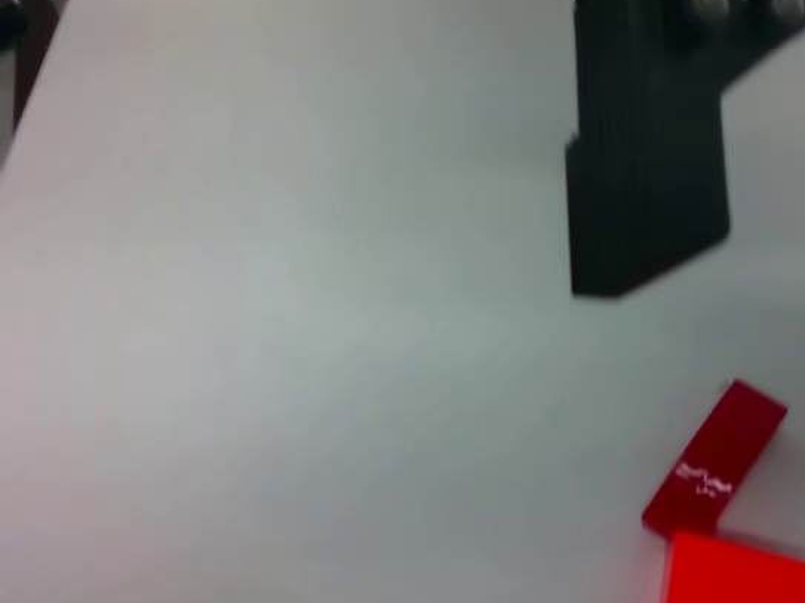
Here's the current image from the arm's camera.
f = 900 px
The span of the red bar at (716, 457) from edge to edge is 0.6 in.
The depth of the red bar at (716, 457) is 8.8 in.
